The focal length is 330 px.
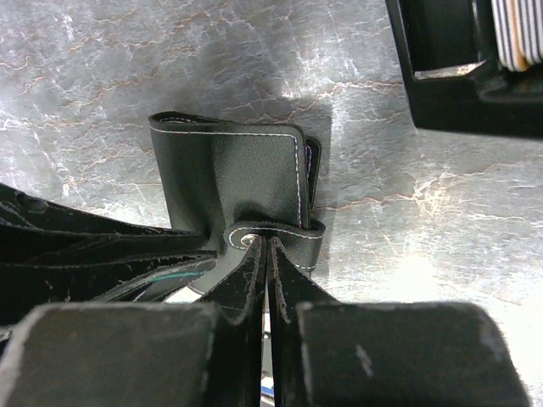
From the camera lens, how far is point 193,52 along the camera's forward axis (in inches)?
5.45

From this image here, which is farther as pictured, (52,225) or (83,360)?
(52,225)

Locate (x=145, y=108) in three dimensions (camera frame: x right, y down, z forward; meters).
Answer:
(-0.061, -0.047, 0.161)

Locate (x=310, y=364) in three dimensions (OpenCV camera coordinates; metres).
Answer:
(0.004, 0.015, 0.031)

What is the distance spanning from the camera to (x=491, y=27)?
2.64 inches

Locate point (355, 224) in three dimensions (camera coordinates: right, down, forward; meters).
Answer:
(0.040, 0.009, 0.155)

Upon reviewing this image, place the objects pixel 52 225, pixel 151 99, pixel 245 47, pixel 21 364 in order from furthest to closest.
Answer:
1. pixel 151 99
2. pixel 245 47
3. pixel 52 225
4. pixel 21 364

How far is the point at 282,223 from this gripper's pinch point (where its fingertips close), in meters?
0.013

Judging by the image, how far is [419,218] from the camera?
14.3cm

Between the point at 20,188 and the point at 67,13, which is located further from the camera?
the point at 20,188

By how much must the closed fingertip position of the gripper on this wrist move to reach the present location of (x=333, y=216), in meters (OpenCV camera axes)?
(0.032, -0.012, 0.007)

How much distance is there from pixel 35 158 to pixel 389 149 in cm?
21.1

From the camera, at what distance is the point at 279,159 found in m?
0.132

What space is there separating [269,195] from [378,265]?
0.067 meters

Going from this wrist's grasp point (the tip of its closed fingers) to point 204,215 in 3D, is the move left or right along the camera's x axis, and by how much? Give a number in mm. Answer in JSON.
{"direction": "left", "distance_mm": 29}

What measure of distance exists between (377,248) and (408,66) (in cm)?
9.2

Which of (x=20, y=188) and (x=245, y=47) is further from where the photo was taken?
(x=20, y=188)

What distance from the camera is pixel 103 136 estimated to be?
180 millimetres

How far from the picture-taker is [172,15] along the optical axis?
0.133m

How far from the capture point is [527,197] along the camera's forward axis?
4.87 inches

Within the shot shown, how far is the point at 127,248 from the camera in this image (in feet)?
0.429

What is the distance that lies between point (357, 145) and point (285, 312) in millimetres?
87

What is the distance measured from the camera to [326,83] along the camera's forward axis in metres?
0.127

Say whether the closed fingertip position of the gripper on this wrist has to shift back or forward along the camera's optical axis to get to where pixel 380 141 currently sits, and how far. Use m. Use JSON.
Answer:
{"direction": "back", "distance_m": 0.018}

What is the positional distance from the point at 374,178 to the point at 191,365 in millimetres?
124

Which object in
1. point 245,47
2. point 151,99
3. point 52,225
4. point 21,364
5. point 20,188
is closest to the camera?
point 21,364

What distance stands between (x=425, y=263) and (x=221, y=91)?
0.395 feet
